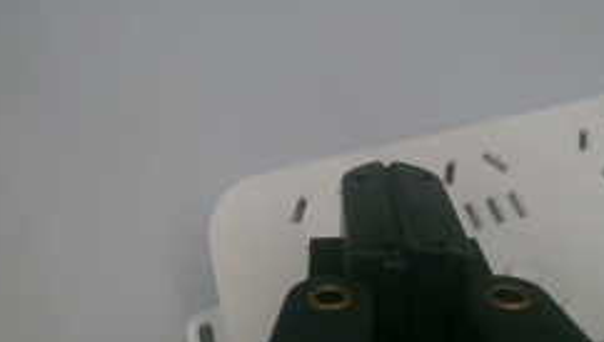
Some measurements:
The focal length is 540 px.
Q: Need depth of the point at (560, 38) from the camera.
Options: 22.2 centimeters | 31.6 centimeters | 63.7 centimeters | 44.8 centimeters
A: 22.2 centimeters
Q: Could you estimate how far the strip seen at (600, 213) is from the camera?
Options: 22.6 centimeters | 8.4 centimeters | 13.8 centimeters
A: 13.8 centimeters
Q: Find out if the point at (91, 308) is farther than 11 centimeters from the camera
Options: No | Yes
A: Yes
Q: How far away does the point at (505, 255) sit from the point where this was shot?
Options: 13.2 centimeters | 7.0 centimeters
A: 13.2 centimeters
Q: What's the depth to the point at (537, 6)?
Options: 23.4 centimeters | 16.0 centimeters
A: 23.4 centimeters
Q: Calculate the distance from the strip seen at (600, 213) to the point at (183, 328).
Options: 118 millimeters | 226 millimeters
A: 118 millimeters
